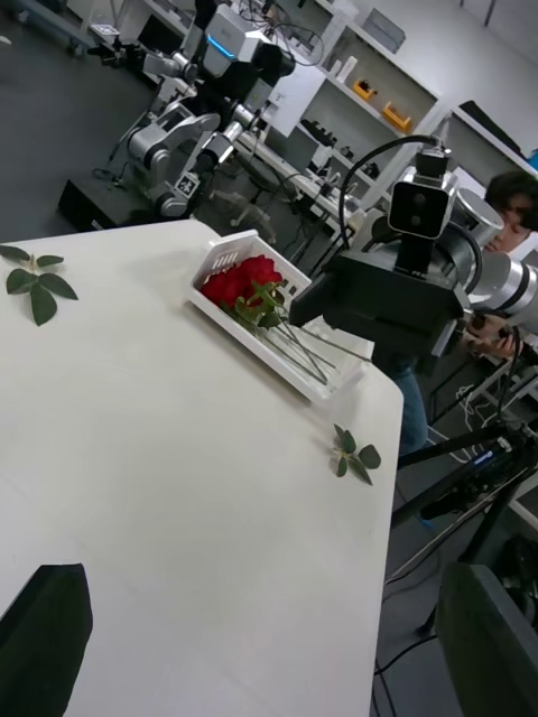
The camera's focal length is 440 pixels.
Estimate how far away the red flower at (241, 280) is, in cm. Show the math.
Actual span ≈ 14.6 cm
Opposite edges: (208, 298), (274, 264)
Apparent span = √((274 - 208)² + (298 - 264)²) = 74 px
Distance from the camera = focal length · actual span / apparent span = 440 · 14.6 / 74 = 86.8 cm
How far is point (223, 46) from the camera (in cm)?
195.0
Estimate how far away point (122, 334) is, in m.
0.65
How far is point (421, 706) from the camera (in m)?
1.45
